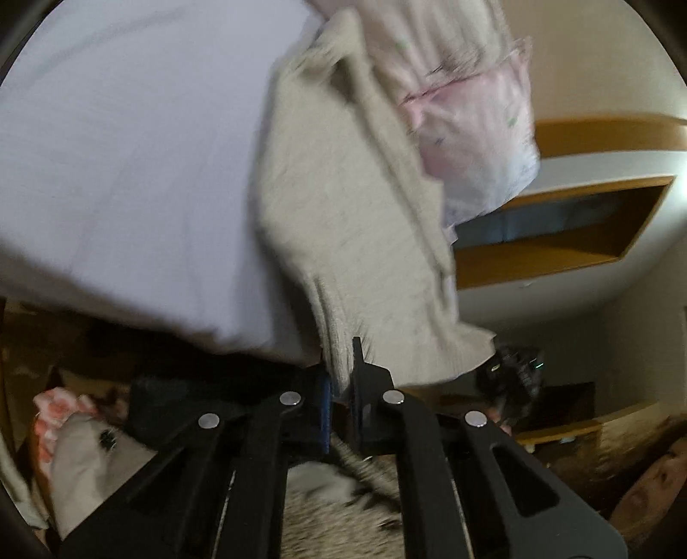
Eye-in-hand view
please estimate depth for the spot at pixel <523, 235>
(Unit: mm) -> 1569mm
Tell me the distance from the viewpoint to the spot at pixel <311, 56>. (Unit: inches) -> 6in
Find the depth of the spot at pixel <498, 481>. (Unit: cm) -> 4cm
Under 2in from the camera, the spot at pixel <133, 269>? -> No
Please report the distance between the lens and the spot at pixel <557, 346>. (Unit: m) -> 2.86m
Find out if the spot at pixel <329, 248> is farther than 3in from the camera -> Yes
